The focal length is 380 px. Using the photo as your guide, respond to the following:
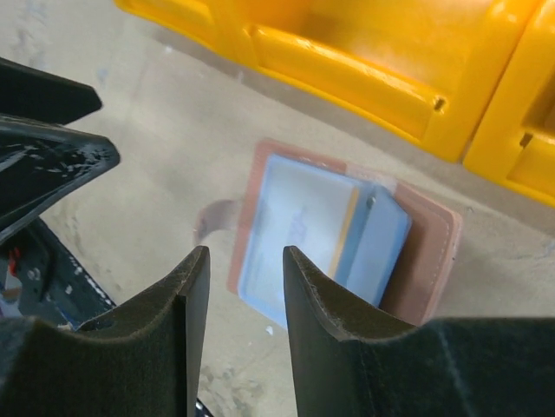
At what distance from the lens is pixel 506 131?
0.126 m

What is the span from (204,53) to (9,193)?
0.160m

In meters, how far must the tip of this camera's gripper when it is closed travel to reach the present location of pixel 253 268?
0.090

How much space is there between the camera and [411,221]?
190mm

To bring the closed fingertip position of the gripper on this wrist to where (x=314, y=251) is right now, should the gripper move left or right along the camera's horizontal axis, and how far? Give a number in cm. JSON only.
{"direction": "right", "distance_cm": 3.3}

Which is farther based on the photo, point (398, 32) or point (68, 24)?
point (68, 24)

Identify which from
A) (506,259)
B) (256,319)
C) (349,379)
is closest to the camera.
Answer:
(349,379)

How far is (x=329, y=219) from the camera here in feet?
0.664

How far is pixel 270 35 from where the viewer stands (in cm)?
17.3

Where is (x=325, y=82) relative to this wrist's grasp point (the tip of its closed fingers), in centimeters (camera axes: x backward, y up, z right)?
(-2.1, 7.4, 3.4)

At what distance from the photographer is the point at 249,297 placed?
238 millimetres

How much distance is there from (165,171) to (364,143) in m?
0.155

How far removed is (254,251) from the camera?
0.772 ft

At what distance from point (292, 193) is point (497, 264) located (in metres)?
0.104

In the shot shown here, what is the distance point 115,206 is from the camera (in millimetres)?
321

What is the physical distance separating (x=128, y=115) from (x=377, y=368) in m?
0.301

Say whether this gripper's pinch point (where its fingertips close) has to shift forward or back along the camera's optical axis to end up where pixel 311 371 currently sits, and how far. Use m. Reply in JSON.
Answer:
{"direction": "back", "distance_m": 0.072}

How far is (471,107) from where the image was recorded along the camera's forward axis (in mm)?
126

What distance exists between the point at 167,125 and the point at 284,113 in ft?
0.331

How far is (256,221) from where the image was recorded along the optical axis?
23.4 centimetres

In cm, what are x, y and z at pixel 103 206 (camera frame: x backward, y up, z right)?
(-33.1, 0.2, -15.8)

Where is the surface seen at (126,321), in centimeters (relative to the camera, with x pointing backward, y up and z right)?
(-7.1, -2.2, -3.0)

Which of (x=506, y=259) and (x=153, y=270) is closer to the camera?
(x=506, y=259)

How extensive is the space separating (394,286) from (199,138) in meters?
0.158

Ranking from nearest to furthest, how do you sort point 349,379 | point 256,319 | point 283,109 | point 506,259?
point 349,379 → point 506,259 → point 283,109 → point 256,319

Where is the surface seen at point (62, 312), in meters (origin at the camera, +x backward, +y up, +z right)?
(-0.381, -0.110, -0.230)
